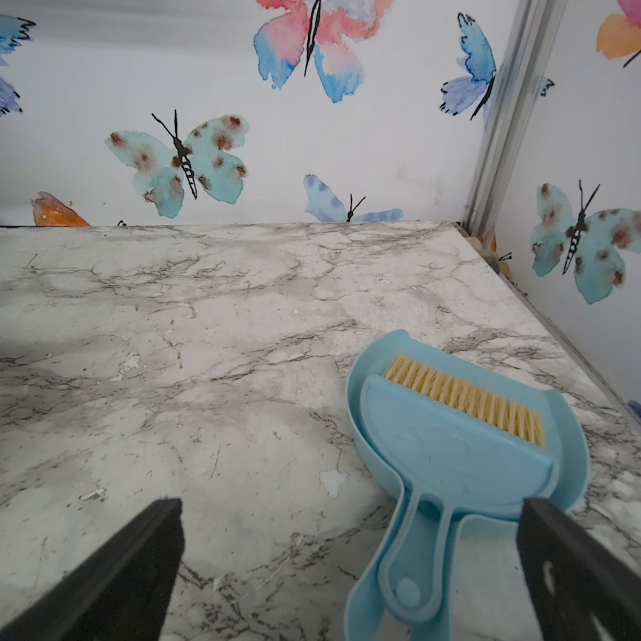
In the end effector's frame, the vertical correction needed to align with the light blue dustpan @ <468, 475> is 7 centimetres down.
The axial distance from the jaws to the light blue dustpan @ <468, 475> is 7 centimetres.
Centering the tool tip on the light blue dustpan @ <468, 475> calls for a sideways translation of 7 centimetres right.
